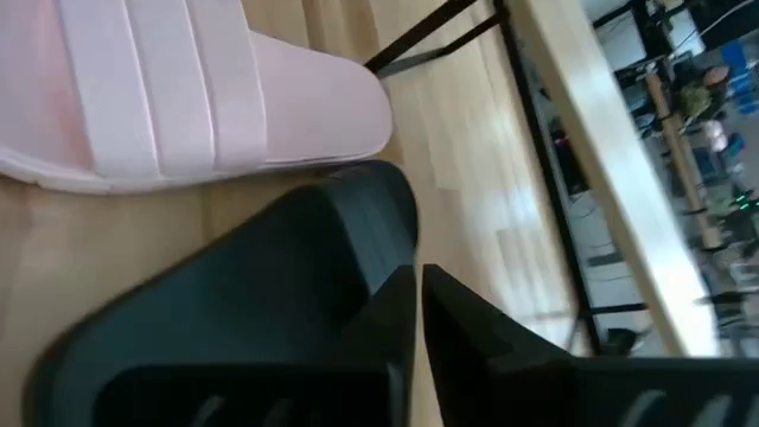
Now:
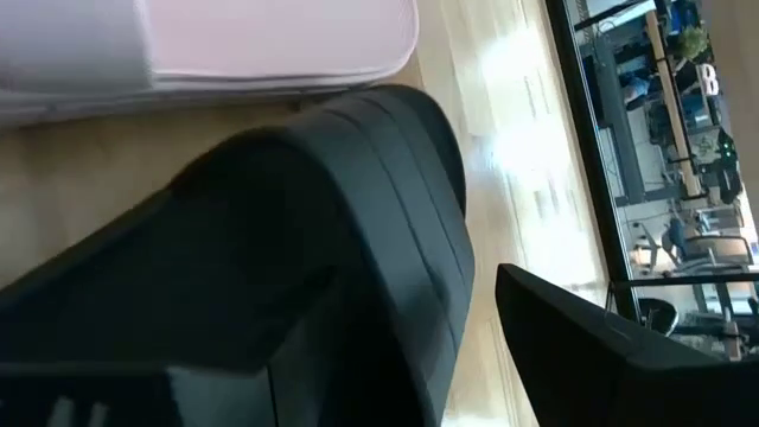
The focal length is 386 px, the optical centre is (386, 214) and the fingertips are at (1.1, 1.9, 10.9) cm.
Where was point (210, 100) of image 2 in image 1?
[277, 172]
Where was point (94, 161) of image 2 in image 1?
[223, 200]
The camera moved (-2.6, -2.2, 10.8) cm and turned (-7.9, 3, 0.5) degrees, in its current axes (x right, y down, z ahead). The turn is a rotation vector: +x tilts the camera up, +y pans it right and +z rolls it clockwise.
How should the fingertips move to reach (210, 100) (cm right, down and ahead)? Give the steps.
Same point in image 1: (277, 172)
Lens distortion: small
Corrected for the turn = (277, 172) rotated by (7.9, -3, -0.5) degrees = (251, 117)
Parallax in x = 251 - 210 = 41 px
Pixels from centre = 251 - 386 = -135 px
Depth = (focal length · move right - pixels from centre · move ahead) / parallax = (386 · (-2.6) - (-135) · 10.8) / 41 = (-1003.6 - (-1458)) / 41 = 454.4 / 41 = 11.1 cm
Right of the camera = (x - centre x) · depth / focal length = (210 - 386) · 11.1 / 386 = -5.1 cm
Down from the camera = (y - centre y) · depth / focal length = (100 - 214) · 11.1 / 386 = -3.3 cm
Offset = (right, down, depth) - fingertips = (-5.1, -3.3, 11.1) - (1.1, 1.9, 10.9) = (-6.2, -5.2, 0.2) cm
Between the fingers? no
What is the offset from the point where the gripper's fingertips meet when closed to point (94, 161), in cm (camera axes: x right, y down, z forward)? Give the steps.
Same point in image 1: (223, 200)
Lens distortion: small
Corrected for the turn = (223, 200) rotated by (7.9, -3, -0.5) degrees = (196, 147)
Parallax in x = 196 - 94 = 102 px
Pixels from centre = 196 - 386 = -190 px
Depth = (focal length · move right - pixels from centre · move ahead) / parallax = (386 · (-2.6) - (-190) · 10.8) / 102 = (-1003.6 - (-2052)) / 102 = 1048.4 / 102 = 10.3 cm
Right of the camera = (x - centre x) · depth / focal length = (94 - 386) · 10.3 / 386 = -7.8 cm
Down from the camera = (y - centre y) · depth / focal length = (161 - 214) · 10.3 / 386 = -1.4 cm
Offset = (right, down, depth) - fingertips = (-7.8, -1.4, 10.3) - (1.1, 1.9, 10.9) = (-8.9, -3.3, -0.6) cm
Between the fingers? no
